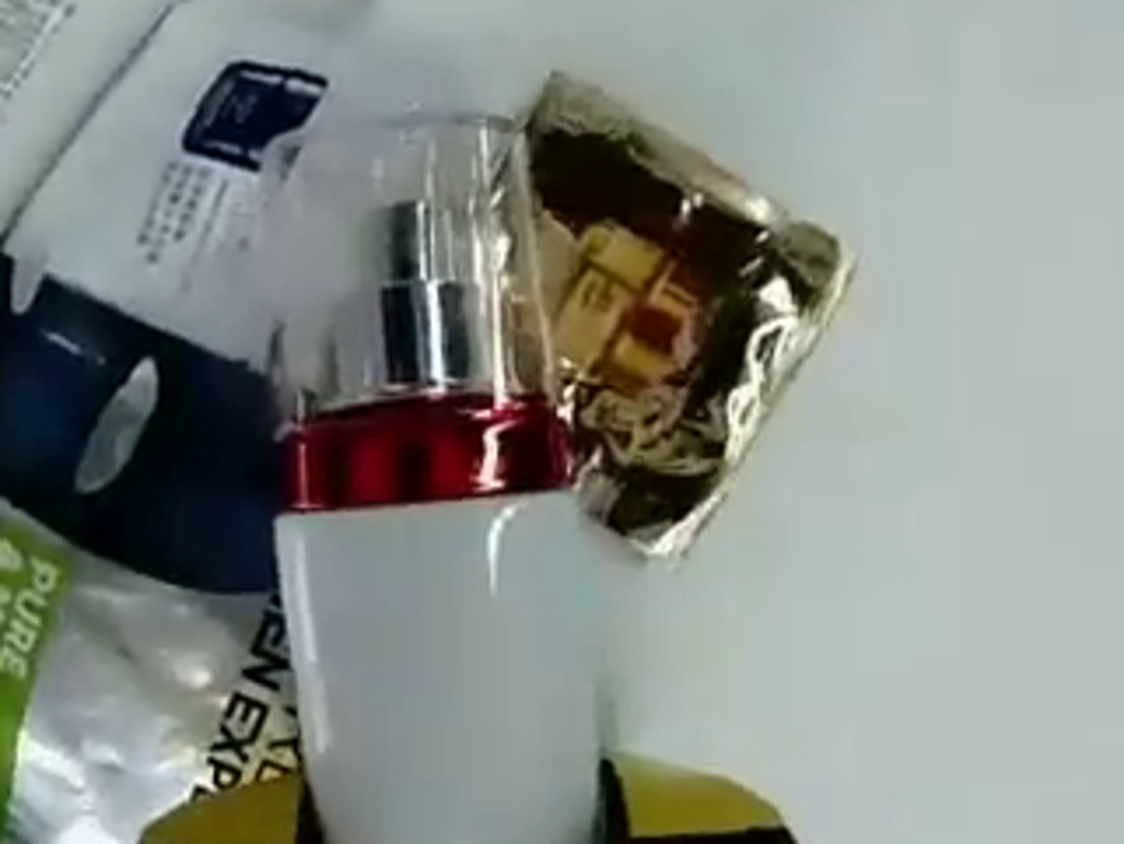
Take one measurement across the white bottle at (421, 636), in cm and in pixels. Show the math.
Real size ~ 3.8 cm
Edges: (292, 646), (593, 623)
Size in pixels = sqrt((593 - 292)**2 + (646 - 623)**2) = 302 px
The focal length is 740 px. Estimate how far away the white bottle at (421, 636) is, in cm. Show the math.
Distance from the camera = focal length * real size / size in pixels = 740 * 3.8 / 302 = 9.3 cm
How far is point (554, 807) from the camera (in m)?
0.086
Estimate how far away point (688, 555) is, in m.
0.122
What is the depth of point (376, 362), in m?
0.089
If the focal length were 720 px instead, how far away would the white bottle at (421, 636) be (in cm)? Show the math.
Distance from the camera = focal length * real size / size in pixels = 720 * 3.8 / 302 = 9.1 cm
